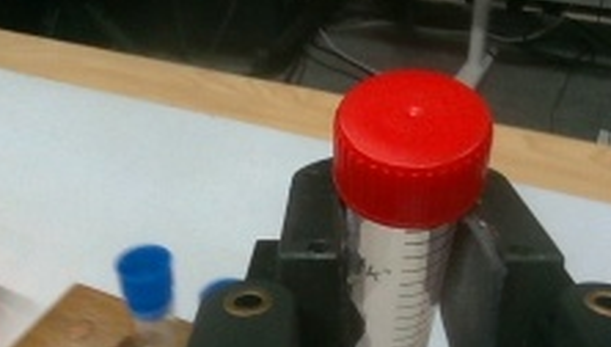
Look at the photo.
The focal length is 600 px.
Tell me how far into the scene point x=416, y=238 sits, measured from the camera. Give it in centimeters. about 7.4 cm
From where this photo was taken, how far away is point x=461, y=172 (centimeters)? about 6.6 cm
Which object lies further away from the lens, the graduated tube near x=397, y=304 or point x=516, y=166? point x=516, y=166
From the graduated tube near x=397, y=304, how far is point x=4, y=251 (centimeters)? about 35.0 cm
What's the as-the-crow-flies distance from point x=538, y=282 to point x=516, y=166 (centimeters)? about 39.1 cm
